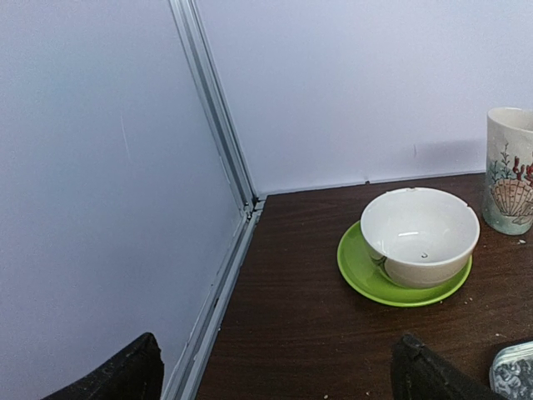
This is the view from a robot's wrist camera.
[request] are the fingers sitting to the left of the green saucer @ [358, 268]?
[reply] yes
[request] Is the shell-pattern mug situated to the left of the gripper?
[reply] no
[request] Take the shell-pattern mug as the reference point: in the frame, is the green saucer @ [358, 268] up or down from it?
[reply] down
